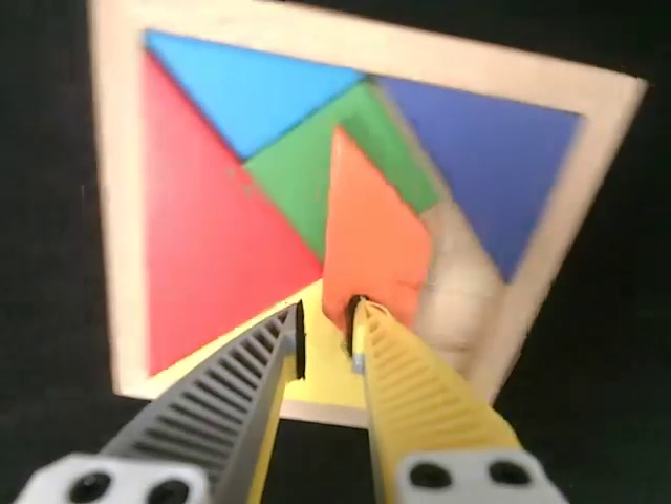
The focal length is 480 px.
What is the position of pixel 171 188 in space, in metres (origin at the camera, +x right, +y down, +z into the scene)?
(-0.039, -0.015, 0.121)

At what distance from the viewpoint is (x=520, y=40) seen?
0.105m

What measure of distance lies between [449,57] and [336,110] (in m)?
0.027

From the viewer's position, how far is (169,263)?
13.2 centimetres

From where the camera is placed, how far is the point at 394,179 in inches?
4.65

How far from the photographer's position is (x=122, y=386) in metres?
0.154

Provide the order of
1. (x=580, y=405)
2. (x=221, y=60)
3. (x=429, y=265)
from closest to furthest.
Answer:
(x=221, y=60)
(x=429, y=265)
(x=580, y=405)

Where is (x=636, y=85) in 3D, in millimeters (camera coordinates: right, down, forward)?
(70, -36, 106)

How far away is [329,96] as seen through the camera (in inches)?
4.33

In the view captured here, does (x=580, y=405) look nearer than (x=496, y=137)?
No

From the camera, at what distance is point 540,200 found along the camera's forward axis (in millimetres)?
120

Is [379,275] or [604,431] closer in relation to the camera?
[379,275]

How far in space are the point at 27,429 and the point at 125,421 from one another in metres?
0.037

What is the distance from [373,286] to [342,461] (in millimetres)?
77

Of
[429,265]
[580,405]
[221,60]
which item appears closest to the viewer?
[221,60]

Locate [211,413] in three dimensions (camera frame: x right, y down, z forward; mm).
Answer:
(-21, 30, 87)

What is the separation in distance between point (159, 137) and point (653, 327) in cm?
14.4

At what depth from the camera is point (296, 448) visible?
6.52 inches

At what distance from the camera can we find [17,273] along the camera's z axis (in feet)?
0.444

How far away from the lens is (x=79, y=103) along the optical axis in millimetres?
114

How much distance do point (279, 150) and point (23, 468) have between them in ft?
0.521

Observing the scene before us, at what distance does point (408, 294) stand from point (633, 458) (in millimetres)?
105

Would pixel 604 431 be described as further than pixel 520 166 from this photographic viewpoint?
Yes
